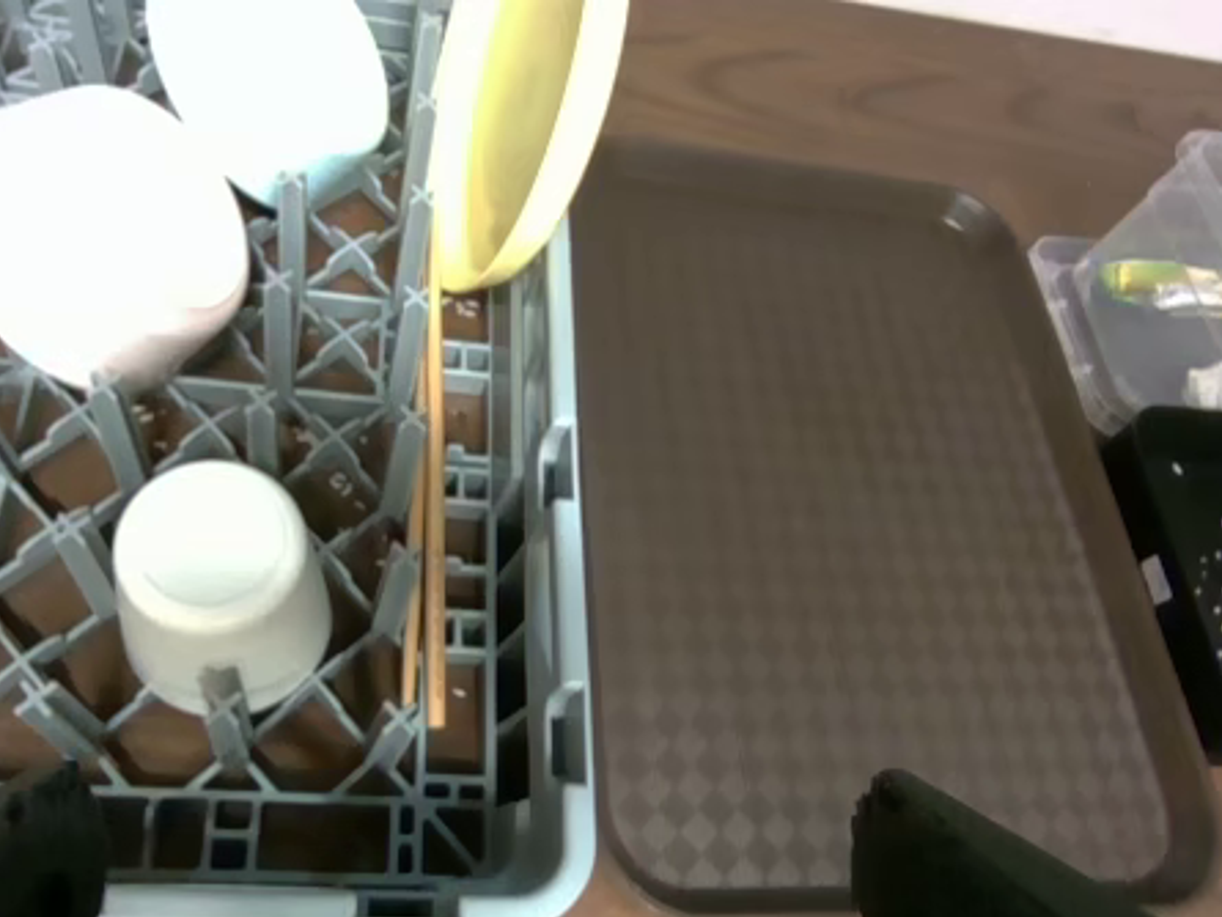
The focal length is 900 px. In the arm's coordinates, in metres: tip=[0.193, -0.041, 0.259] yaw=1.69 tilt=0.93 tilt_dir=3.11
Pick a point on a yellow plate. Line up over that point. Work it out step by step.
Yellow plate: at (501, 78)
Spot straight below the gripper: (351, 887)
Error right in the image ≈ 0.042 m
Error up in the image ≈ 0.335 m
Image right, in the arm's axes = (cos(yaw), sin(yaw)) = (cos(1.69), sin(1.69)) = (-0.119, 0.993)
Image up, in the arm's axes = (-sin(yaw), cos(yaw)) = (-0.993, -0.119)
Move = error right * image right + error up * image up = 0.042 * (-0.119, 0.993) + 0.335 * (-0.993, -0.119) = (-0.338, 0.002) m
New position = tip + move = (0.193, -0.041) + (-0.338, 0.002) = (-0.145, -0.039) m
Length of the move = sqrt((-0.338)^2 + 0.002^2) = 0.338 m
Lined up to begin with (within 0.02 m)? 0.338 >= 0.02, so no
